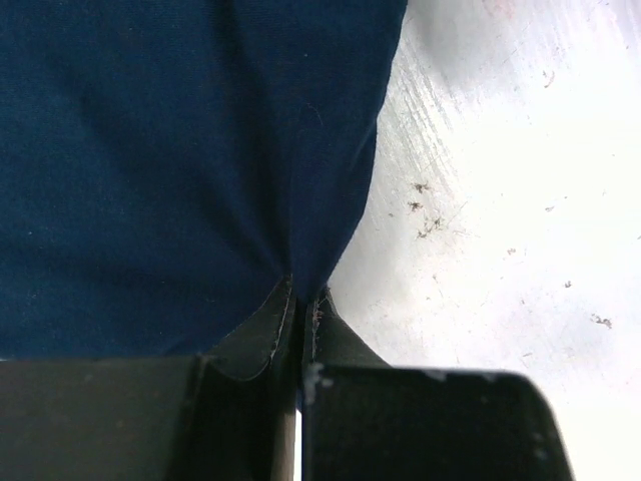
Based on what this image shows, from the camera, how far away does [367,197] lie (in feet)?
0.50

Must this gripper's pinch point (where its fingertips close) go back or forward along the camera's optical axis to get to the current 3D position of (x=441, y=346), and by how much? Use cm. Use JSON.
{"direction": "forward", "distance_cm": 2.1}

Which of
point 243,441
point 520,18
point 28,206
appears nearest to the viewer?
point 243,441

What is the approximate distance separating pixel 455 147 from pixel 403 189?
0.02 meters

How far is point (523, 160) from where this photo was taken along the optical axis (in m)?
0.15

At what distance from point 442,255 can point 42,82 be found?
0.16 metres

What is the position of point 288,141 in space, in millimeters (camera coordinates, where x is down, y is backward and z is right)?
(-38, -145, -11)

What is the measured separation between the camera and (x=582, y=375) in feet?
0.57

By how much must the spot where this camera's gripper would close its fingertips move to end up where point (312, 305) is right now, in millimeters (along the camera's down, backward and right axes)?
(0, 36, 3)

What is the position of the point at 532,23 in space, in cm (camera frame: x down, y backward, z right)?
(-7.5, -13.2, 7.3)

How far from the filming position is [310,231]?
14.2cm

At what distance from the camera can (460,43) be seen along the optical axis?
135 millimetres

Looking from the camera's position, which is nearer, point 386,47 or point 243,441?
point 243,441

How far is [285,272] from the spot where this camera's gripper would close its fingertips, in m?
0.01

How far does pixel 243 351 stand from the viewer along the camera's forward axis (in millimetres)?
81

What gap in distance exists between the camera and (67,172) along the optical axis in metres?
0.15

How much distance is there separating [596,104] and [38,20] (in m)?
0.20

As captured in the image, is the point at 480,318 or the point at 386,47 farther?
the point at 480,318

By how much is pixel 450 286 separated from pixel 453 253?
0.047 ft

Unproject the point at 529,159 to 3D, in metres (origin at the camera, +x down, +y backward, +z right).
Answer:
(-0.032, -0.146, 0.079)

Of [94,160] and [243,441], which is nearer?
[243,441]

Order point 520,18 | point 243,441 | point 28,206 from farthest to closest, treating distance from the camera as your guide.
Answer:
point 28,206 → point 520,18 → point 243,441

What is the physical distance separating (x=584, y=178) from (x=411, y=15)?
0.290ft

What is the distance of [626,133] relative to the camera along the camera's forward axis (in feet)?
0.47

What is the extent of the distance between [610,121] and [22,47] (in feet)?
0.69

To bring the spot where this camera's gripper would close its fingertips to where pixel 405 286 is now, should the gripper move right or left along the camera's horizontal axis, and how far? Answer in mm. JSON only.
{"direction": "right", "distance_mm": 41}

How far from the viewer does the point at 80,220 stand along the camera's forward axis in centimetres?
15.5
